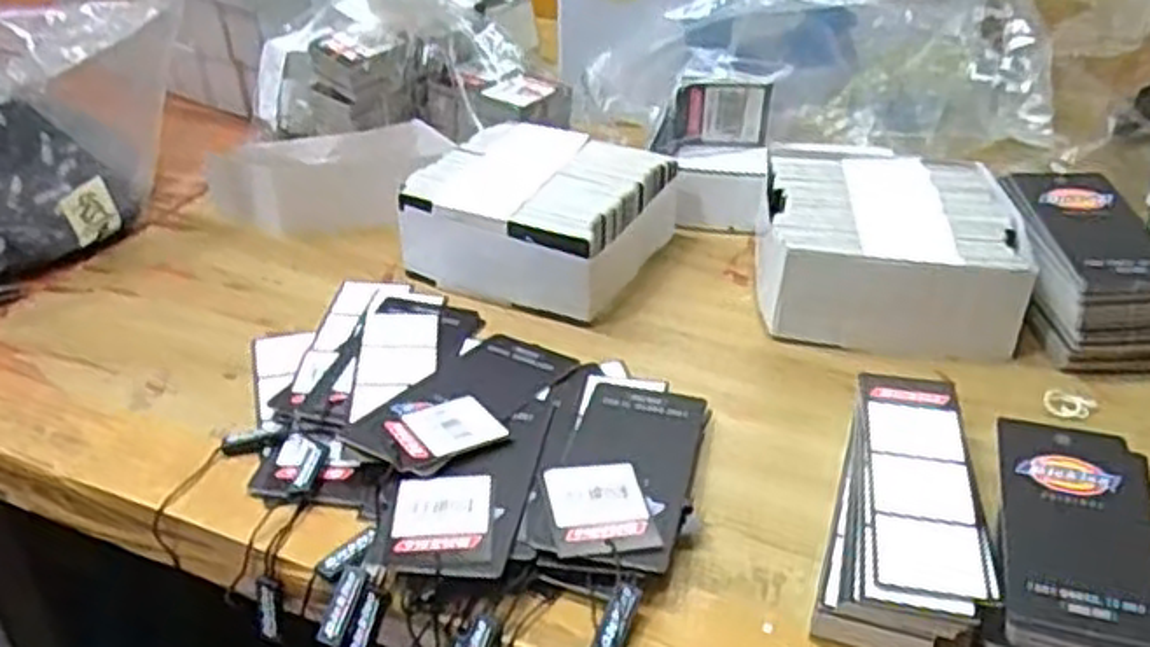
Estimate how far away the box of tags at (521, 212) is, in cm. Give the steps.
Endpoints: (398, 222), (676, 222)
Physical size ≈ 14.7 cm
Apparent size = 676 - 398 = 278 px
Focal length ≈ 1030 px
Distance = focal length * physical size / apparent size = 1030 * 14.7 / 278 = 54.5 cm
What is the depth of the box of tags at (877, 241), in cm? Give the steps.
Endpoints: (754, 260), (1036, 262)
Physical size ≈ 14.3 cm
Apparent size = sqrt((1036 - 754)^2 + (262 - 260)^2) = 282 px
Distance = focal length * physical size / apparent size = 1030 * 14.3 / 282 = 52.2 cm
